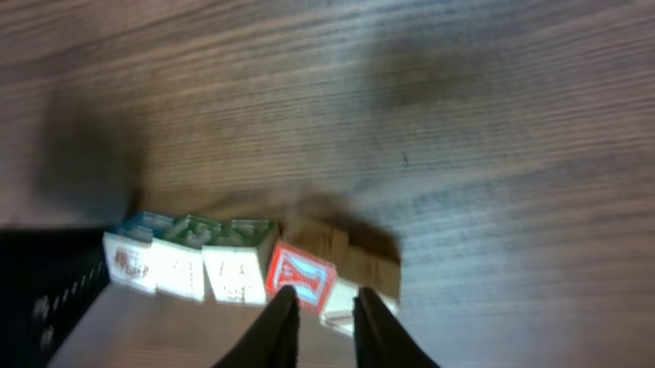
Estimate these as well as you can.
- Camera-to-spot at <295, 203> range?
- 6.9 inches
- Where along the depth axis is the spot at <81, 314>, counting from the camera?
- 7.0 inches
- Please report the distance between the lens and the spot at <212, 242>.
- 6.6 inches
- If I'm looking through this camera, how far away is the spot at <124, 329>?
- 10.1 inches
